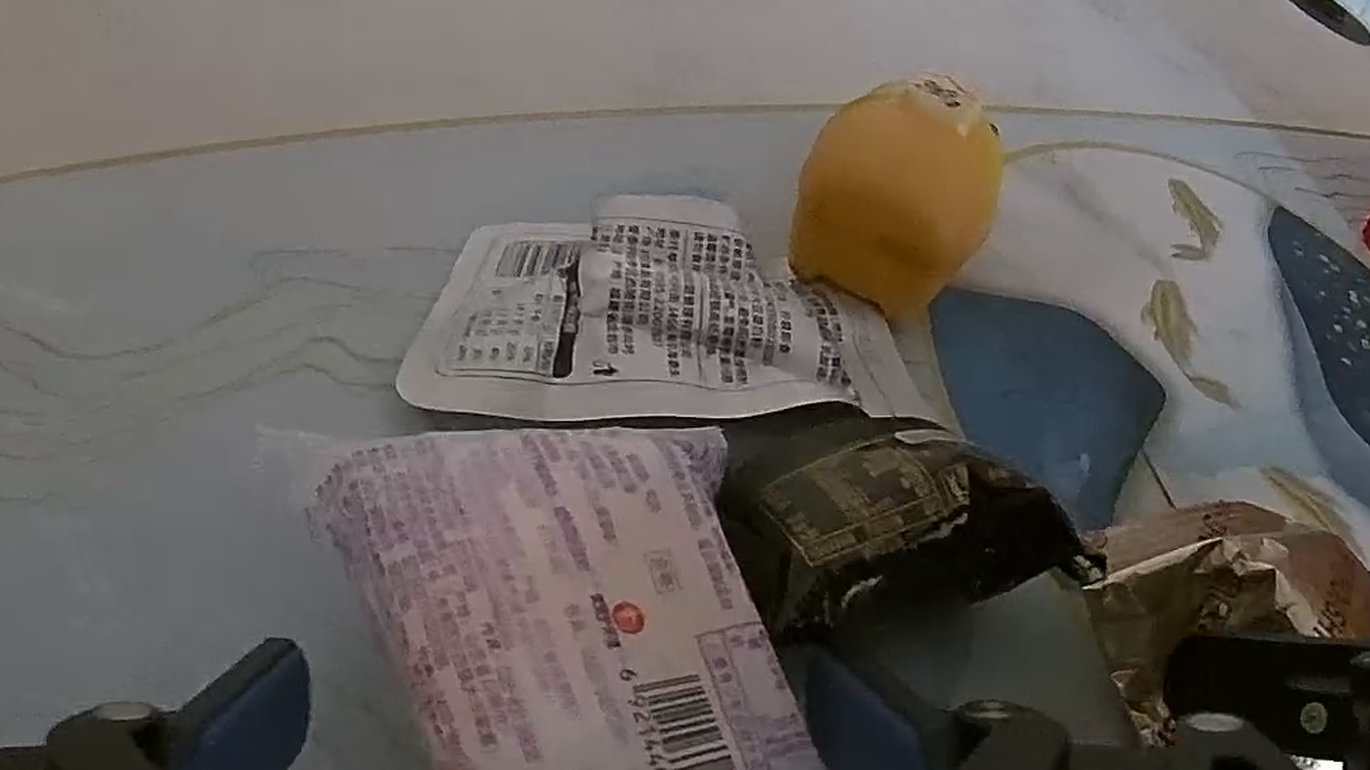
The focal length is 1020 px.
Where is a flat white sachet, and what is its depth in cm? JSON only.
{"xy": [637, 325], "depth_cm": 21.5}
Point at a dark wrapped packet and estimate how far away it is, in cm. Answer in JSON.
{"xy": [881, 528], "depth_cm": 15.8}
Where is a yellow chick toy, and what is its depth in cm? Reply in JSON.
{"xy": [902, 203], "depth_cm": 22.0}
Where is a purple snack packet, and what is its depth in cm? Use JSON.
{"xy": [569, 637], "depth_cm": 13.4}
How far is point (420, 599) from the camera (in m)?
0.138
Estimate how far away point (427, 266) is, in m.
0.245
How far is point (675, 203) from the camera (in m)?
0.238
